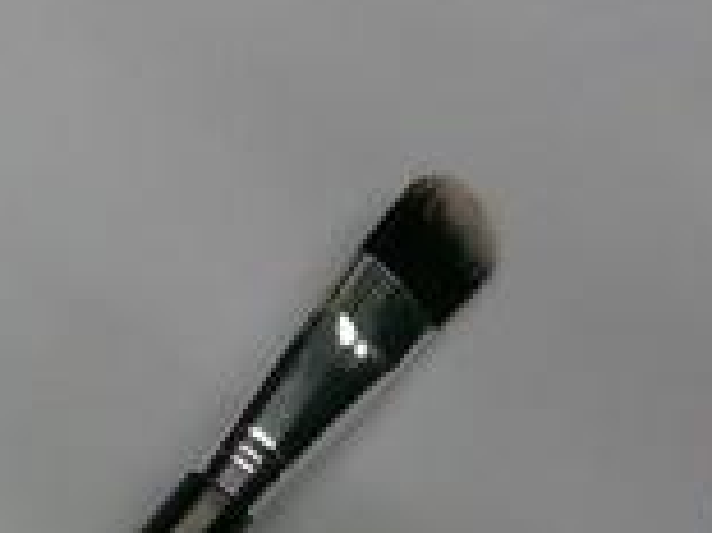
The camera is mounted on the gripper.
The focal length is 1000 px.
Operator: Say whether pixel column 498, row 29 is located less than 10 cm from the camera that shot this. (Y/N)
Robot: N.
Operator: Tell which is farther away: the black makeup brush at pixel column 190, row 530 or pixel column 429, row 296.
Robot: pixel column 429, row 296
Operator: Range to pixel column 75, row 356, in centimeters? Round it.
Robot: 16
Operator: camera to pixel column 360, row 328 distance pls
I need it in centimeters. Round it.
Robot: 17
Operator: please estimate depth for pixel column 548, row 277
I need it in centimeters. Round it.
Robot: 18
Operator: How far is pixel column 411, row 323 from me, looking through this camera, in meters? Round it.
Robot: 0.17
